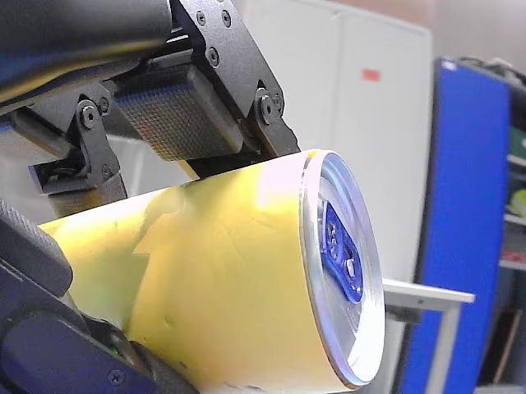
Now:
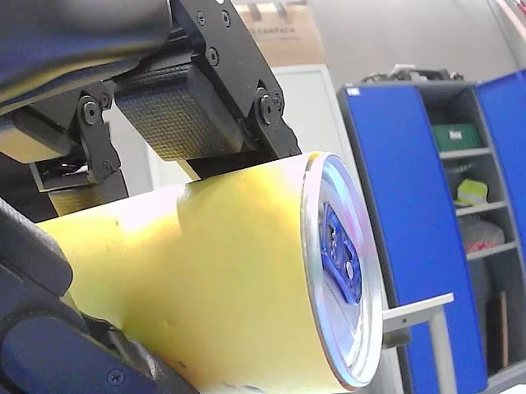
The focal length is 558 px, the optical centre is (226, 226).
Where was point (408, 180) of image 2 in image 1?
[471, 168]
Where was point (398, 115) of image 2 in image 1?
[482, 104]
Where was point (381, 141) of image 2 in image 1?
[459, 122]
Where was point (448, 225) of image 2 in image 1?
[494, 228]
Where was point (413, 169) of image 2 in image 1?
[480, 160]
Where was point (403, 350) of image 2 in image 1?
[411, 329]
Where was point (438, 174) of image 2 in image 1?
[499, 177]
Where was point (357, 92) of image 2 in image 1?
[454, 67]
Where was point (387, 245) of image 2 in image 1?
[432, 220]
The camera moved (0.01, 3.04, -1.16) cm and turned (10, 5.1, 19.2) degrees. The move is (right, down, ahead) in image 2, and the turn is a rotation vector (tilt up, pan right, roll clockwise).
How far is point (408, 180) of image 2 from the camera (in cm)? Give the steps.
Match in image 1: (471, 168)
Lens distortion: too large to triangulate
Estimated depth: about 257.2 cm
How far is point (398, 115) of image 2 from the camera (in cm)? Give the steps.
Match in image 1: (482, 104)
Lens distortion: too large to triangulate
Estimated depth: about 265.9 cm
